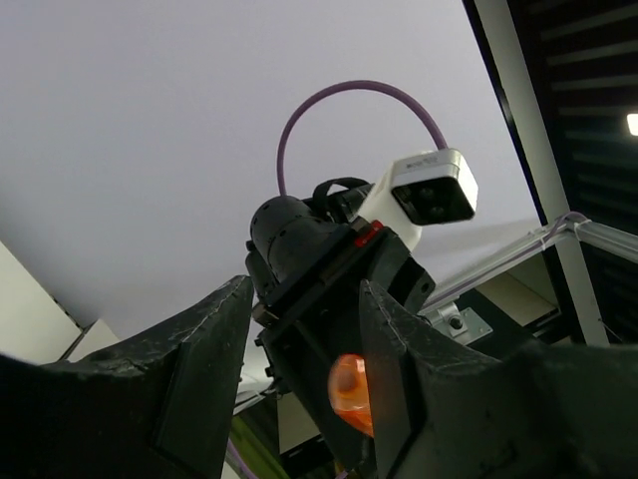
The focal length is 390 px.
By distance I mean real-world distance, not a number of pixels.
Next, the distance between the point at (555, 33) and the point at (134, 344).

200.0cm

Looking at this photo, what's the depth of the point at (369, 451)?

17.6cm

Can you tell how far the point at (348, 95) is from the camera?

68.0cm

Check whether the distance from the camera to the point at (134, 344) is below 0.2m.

yes

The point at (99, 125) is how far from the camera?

65.0cm

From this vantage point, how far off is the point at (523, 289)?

283.3cm

